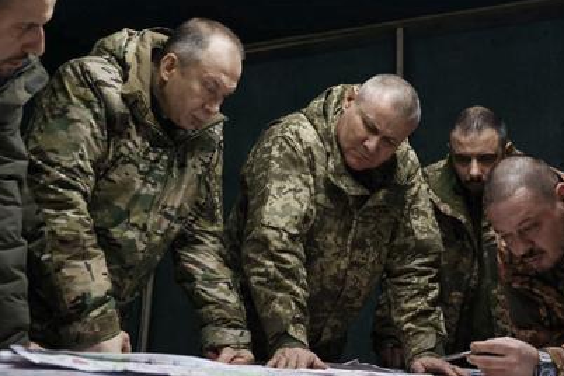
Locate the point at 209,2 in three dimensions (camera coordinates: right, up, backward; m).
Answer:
(-0.36, 0.92, -4.30)

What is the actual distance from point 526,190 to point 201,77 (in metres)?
1.01

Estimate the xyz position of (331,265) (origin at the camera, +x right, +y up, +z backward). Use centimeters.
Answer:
(17, -27, -307)

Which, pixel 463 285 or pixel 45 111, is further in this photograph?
pixel 463 285

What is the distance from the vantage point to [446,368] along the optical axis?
2.55 meters

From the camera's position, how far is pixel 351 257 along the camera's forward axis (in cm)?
310

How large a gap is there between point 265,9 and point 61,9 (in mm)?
1034

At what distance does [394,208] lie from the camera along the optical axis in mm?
3132

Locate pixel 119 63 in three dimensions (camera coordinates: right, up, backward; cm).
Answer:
(-48, 37, -258)

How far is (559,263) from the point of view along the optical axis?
8.51 ft

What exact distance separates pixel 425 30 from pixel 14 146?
2925 millimetres

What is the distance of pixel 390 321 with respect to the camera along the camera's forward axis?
3.44 meters

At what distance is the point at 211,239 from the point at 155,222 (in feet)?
0.85

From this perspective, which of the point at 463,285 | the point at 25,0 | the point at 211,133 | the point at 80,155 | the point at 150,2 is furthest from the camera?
the point at 150,2

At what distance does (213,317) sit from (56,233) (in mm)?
638

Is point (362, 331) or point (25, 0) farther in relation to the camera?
point (362, 331)

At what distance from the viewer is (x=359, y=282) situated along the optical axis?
10.3ft

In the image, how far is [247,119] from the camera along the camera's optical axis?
5.06 m

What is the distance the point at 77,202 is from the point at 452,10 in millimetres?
2720

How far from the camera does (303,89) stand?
4.92m

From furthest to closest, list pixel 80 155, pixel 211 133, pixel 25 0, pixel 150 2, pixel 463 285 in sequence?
pixel 150 2 > pixel 463 285 > pixel 211 133 > pixel 80 155 > pixel 25 0

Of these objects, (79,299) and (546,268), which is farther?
(546,268)

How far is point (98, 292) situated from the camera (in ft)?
7.23
